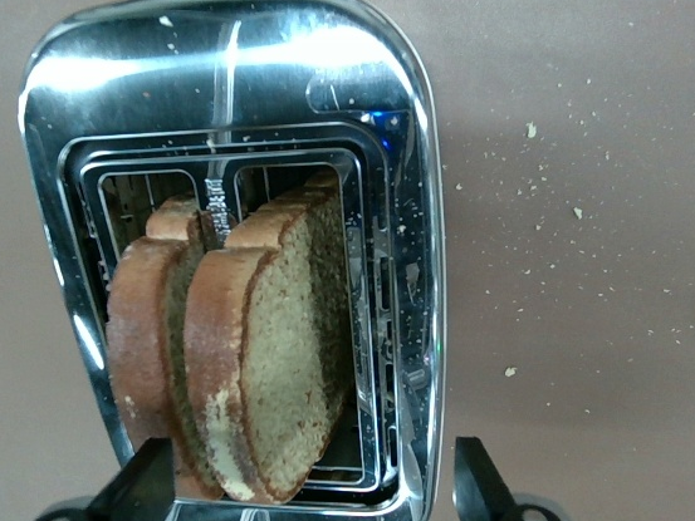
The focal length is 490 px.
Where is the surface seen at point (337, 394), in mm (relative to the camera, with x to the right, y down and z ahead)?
(-5, 62, 225)

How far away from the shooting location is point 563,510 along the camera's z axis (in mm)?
430

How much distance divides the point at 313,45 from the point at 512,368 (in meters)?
0.315

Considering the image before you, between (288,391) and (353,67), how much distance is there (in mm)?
111

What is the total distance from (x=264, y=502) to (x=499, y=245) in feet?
0.814

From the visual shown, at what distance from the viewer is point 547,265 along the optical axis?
35.1 cm

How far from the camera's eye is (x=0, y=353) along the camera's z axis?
451mm

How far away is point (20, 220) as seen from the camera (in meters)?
0.396

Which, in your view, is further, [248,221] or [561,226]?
[561,226]

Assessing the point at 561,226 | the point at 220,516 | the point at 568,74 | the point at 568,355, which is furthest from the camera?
the point at 568,355

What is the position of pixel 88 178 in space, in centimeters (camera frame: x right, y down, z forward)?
(-9.3, -2.9, 17.5)

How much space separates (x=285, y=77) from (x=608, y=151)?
0.832 ft

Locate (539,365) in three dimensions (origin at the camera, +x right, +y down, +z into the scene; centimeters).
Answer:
(15.1, 8.3, 38.1)

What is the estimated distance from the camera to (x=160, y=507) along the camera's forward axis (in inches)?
5.49

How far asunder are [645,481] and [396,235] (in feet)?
1.282

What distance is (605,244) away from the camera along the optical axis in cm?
34.0

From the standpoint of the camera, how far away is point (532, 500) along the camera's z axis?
0.430 m

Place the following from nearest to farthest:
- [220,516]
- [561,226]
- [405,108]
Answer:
[405,108] → [220,516] → [561,226]

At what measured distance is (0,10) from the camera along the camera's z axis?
1.111ft

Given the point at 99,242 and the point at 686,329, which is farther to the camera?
the point at 686,329

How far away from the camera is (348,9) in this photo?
0.144m

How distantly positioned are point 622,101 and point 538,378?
8.31 inches

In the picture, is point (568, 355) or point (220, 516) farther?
point (568, 355)
